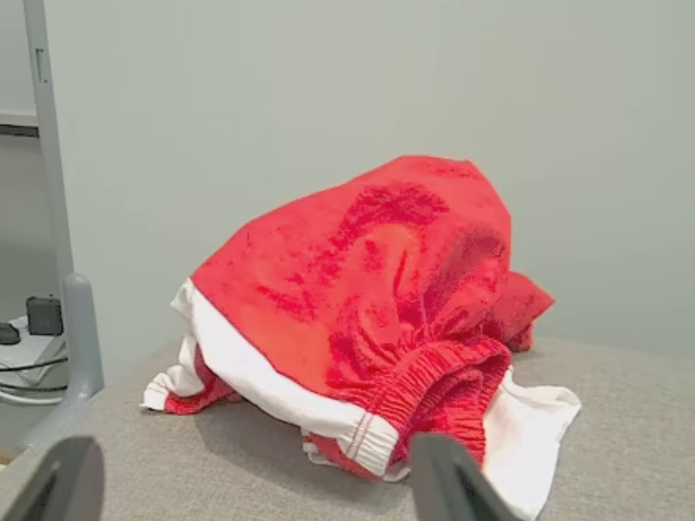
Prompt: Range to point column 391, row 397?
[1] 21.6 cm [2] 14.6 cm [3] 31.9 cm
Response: [3]

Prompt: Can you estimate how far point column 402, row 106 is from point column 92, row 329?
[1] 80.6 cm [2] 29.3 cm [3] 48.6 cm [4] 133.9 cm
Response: [3]

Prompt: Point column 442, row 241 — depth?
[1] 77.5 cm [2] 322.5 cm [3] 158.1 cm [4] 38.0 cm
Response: [4]

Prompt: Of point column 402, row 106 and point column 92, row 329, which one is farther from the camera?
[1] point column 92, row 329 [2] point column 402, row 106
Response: [1]

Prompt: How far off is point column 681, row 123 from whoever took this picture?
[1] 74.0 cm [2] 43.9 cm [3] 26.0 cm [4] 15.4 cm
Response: [1]

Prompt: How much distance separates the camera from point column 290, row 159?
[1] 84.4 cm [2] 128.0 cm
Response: [1]

